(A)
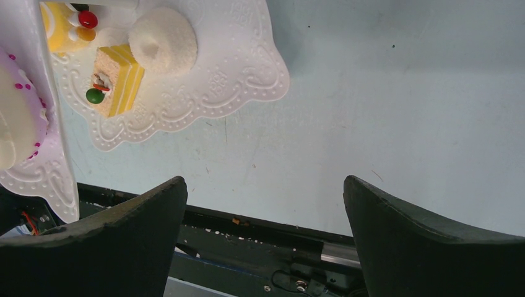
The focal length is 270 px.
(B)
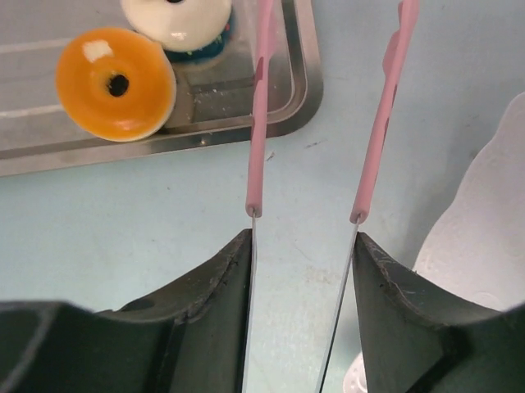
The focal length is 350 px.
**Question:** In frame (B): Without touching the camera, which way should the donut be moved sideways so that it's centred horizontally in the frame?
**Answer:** right

